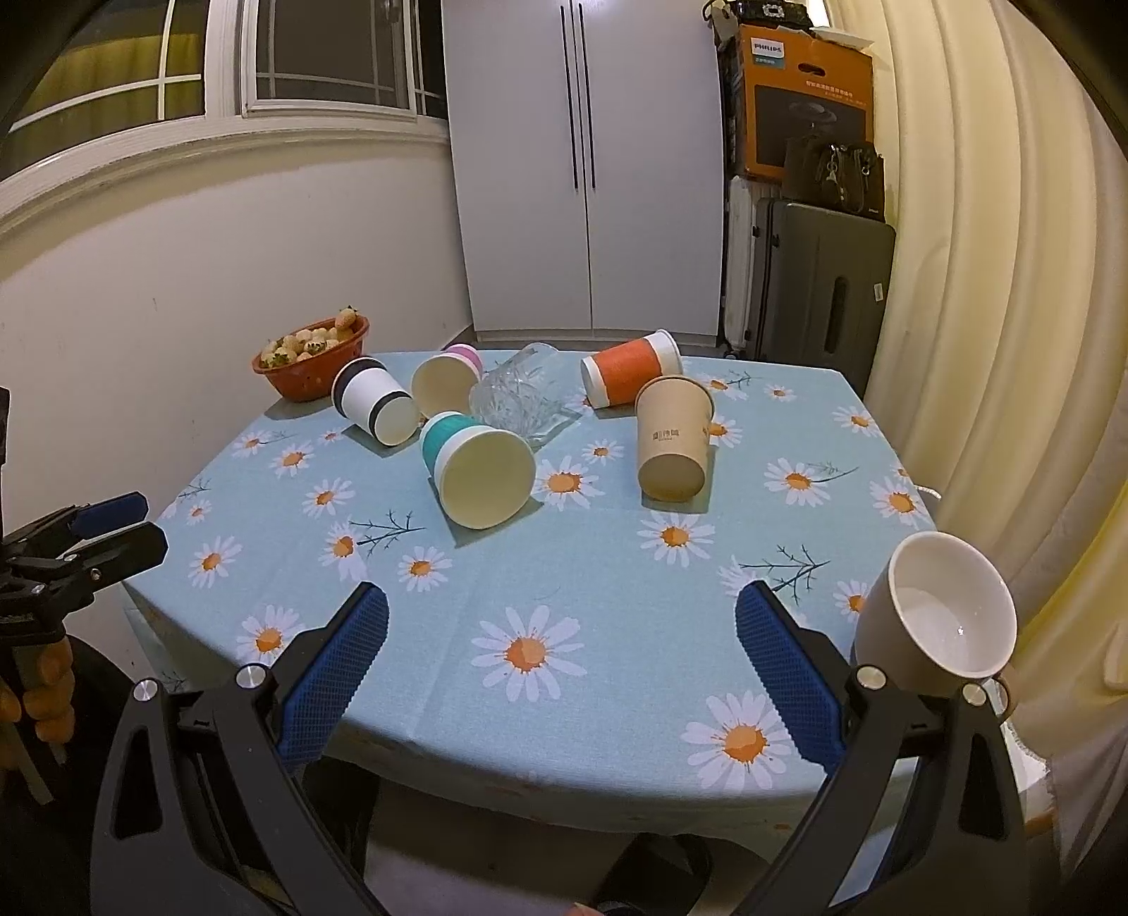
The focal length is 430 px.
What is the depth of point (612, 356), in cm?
42.2
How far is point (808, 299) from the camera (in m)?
0.963
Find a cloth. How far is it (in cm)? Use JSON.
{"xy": [562, 669], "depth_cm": 22.7}
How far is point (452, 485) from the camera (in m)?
0.291
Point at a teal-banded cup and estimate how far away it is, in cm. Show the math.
Position in the image: (483, 468)
Opposite edges: (434, 481), (528, 445)
Size in pixels = sqrt((528 - 434)^2 + (481 - 445)^2) = 101 px
Real size: about 7.3 cm
Distance from the camera = focal length * real size / size in pixels = 430 * 7.3 / 101 = 31.1 cm
